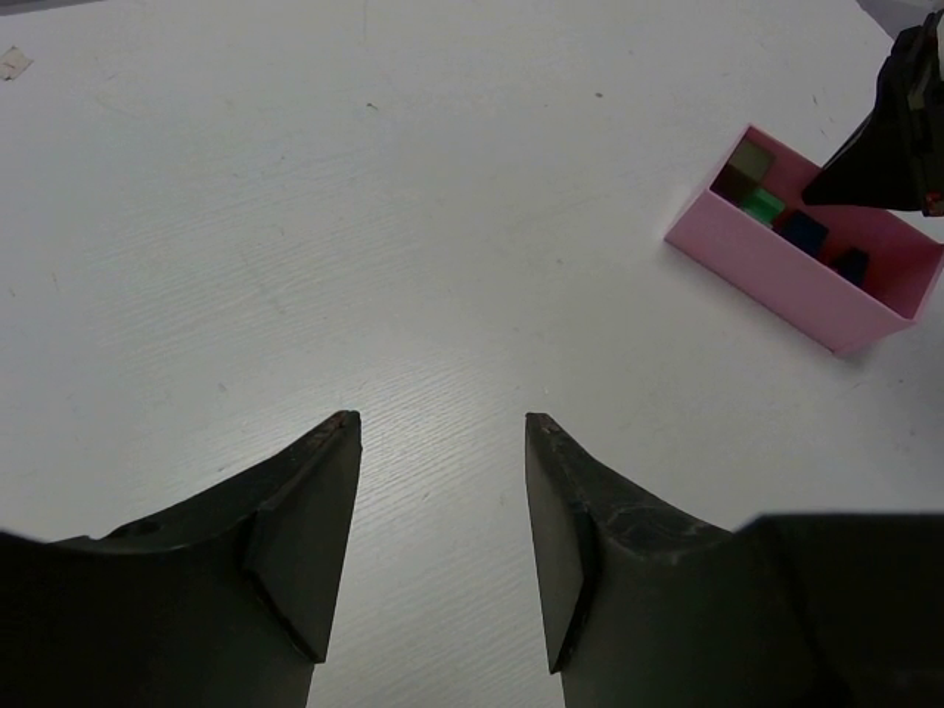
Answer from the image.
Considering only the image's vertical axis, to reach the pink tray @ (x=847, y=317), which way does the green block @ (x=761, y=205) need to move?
Down
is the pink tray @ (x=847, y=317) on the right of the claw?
Yep
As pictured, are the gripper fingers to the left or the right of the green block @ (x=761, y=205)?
Left
